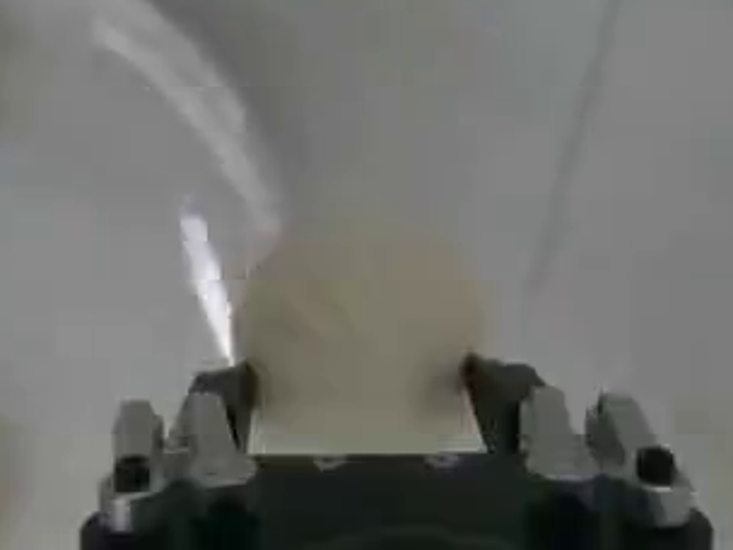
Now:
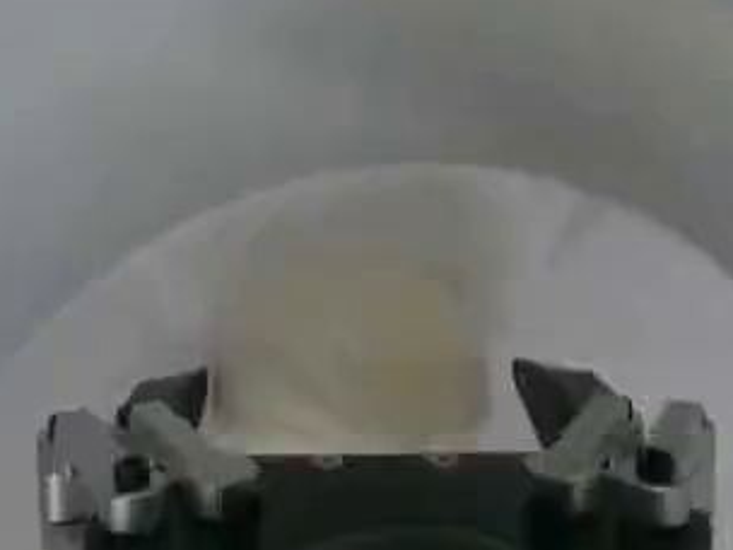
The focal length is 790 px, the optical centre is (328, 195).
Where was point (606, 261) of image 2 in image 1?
out of view
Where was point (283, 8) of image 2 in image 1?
out of view
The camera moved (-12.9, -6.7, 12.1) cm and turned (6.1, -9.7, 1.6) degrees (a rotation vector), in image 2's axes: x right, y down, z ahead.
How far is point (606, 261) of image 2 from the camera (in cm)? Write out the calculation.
Match in image 1: out of view, so can't triangulate
Depth by eye ≈ 23.6 cm
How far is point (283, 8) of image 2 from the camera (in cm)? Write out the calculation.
Match in image 1: out of view, so can't triangulate
Depth by eye ≈ 24.6 cm
